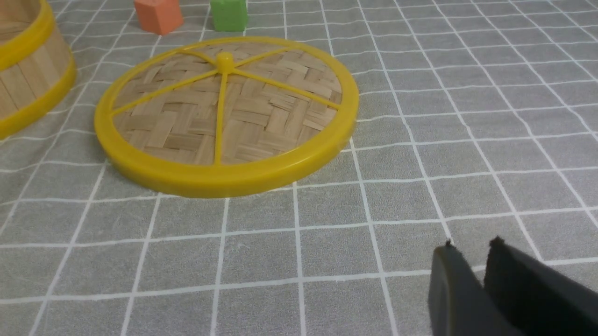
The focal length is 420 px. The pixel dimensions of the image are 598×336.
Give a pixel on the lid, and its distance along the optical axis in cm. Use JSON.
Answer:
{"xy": [224, 116], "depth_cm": 32.9}

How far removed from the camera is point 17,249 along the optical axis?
0.275 meters

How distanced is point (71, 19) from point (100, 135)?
310 mm

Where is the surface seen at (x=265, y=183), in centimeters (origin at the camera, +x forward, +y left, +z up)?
(30.3, 3.0, -0.5)

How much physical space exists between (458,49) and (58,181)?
400mm

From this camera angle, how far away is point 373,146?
341mm

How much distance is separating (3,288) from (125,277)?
7.2 cm

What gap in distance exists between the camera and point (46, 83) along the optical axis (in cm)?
39.0

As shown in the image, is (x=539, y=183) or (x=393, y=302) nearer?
(x=393, y=302)

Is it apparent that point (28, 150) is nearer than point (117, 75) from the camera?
Yes

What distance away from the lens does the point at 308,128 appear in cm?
33.0

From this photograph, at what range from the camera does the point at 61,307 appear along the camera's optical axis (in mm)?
243

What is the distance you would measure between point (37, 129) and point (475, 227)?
370 millimetres

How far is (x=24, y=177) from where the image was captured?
32.6 cm

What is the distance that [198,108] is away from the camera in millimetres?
336

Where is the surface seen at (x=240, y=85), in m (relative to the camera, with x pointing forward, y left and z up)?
(0.353, 0.056, 0.075)

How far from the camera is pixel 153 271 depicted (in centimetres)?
26.0

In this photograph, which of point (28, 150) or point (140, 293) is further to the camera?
point (28, 150)
